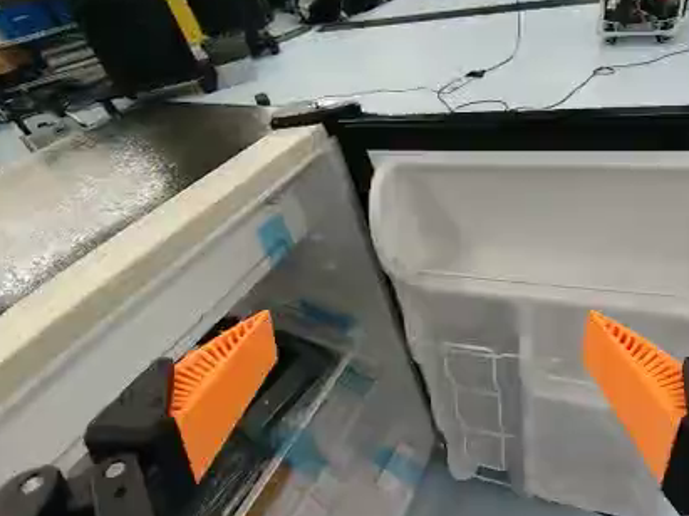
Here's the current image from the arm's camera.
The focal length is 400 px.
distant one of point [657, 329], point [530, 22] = point [530, 22]
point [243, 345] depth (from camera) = 17cm
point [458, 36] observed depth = 325cm
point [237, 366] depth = 16cm
